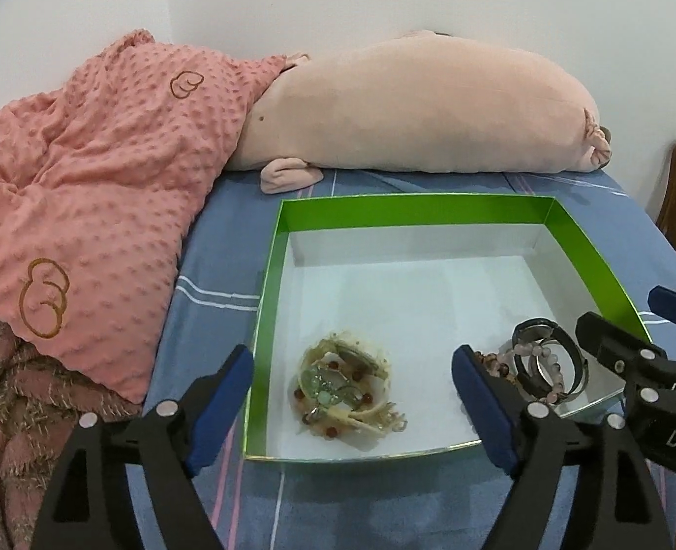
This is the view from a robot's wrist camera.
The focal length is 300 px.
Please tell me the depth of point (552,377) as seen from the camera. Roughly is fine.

8 inches

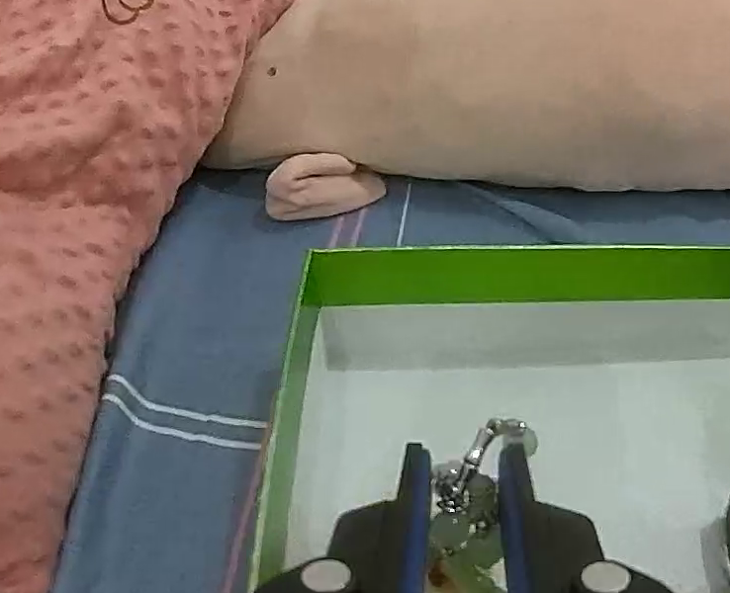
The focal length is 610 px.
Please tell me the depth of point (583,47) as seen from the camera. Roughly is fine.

15 inches

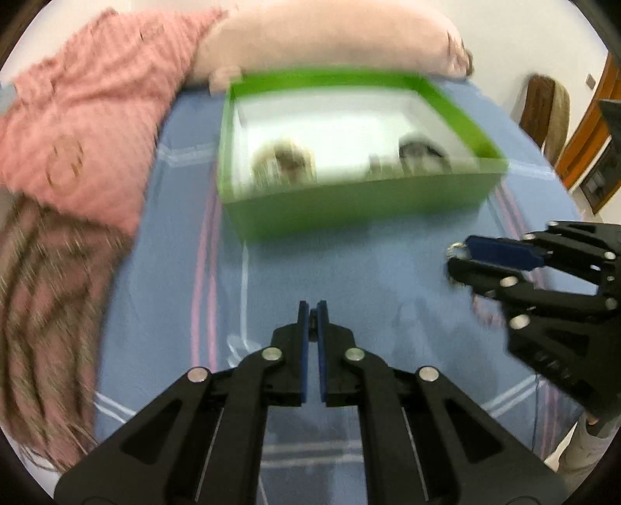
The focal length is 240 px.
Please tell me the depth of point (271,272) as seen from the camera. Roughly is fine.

8 inches

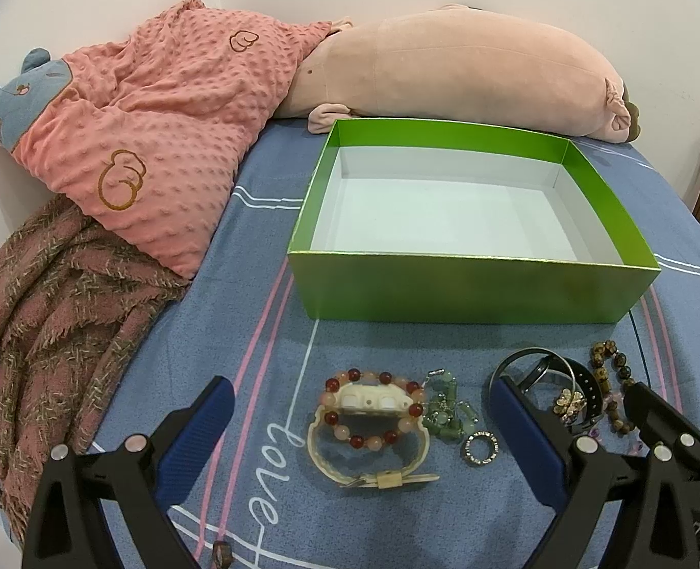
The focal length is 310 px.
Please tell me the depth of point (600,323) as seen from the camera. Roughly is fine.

8 inches

